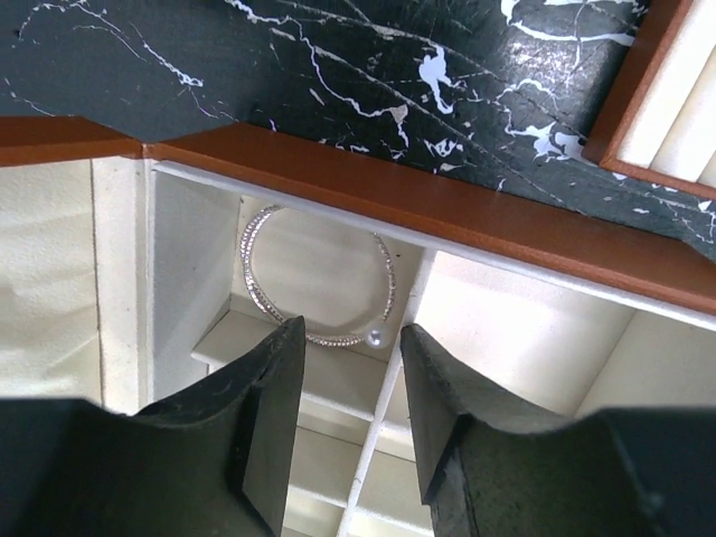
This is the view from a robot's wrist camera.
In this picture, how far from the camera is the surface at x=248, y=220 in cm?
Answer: Roughly 18.2 cm.
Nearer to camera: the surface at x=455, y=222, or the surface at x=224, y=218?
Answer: The surface at x=455, y=222.
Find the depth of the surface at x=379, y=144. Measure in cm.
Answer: Roughly 16.5 cm.
